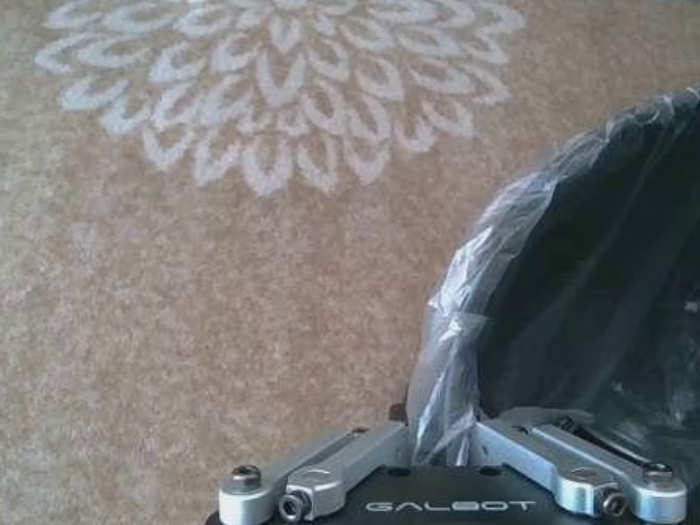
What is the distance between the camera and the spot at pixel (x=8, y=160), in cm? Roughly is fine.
51

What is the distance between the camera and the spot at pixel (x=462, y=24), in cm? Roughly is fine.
60

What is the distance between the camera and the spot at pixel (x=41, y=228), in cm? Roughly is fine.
48

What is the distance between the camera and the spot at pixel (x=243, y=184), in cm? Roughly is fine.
51

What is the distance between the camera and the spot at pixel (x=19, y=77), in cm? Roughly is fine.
54

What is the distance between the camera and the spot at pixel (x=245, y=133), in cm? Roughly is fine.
53

